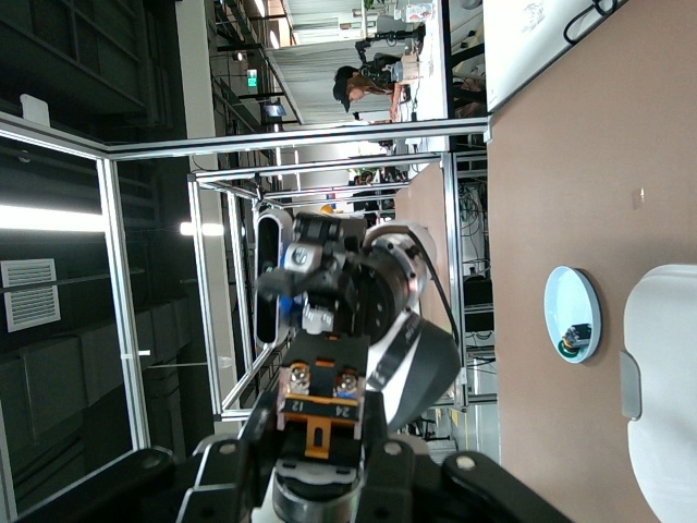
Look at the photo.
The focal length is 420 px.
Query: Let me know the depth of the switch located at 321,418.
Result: Approximately 0.139 m
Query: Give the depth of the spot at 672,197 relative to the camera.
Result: Approximately 0.534 m
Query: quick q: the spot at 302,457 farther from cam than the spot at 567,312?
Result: Nope
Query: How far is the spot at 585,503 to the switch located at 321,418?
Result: Approximately 0.917 m
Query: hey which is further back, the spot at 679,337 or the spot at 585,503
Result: The spot at 585,503
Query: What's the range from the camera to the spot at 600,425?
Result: Approximately 0.736 m
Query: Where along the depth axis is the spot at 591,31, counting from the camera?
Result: Approximately 0.690 m
